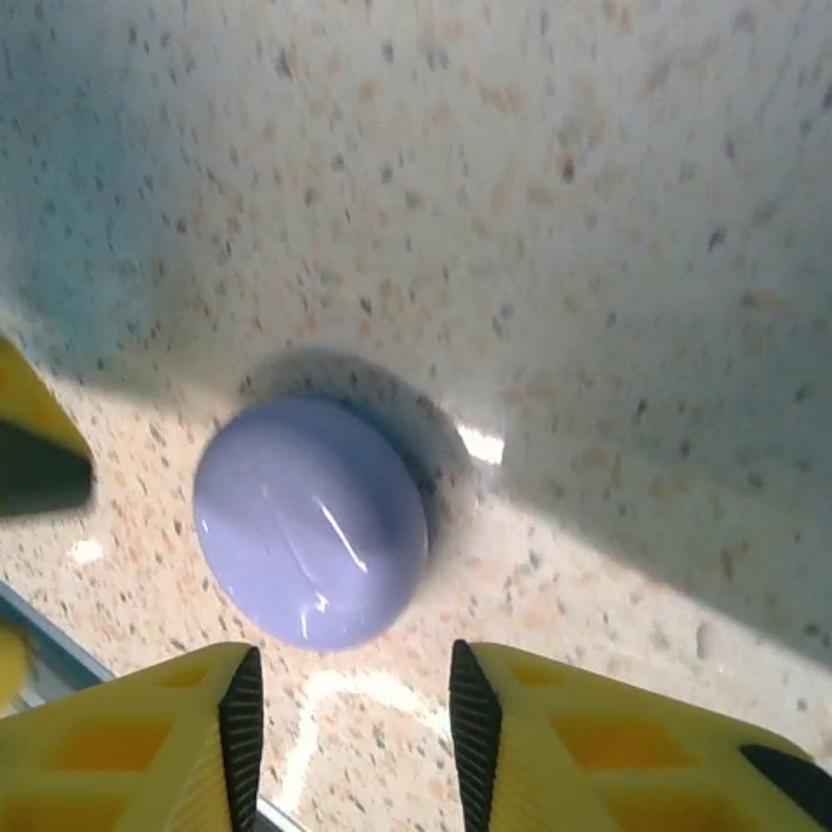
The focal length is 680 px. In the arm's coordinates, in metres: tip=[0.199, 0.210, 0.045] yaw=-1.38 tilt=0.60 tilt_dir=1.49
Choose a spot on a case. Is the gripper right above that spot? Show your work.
Case: at (309, 520)
Where the gripper would land: (472, 557)
Offset right in the picture ≈ -0.021 m
Offset up in the picture ≈ 0.010 m
Picture right, in the arm's axes = (cos(yaw), sin(yaw)) = (cos(-1.38), sin(-1.38)) = (0.190, -0.982)
Picture up, in the arm's axes = (-sin(yaw), cos(yaw)) = (0.982, 0.190)
Move = offset right * picture right + offset up * picture up = -0.021 * (0.190, -0.982) + 0.010 * (0.982, 0.190) = (0.006, 0.023) m
New position = tip + move = (0.199, 0.210) + (0.006, 0.023) = (0.205, 0.233) m
Distance to move = sqrt(0.006^2 + 0.023^2) = 0.024 m
Lined up (within 0.02 m)? 0.024 >= 0.02, so no
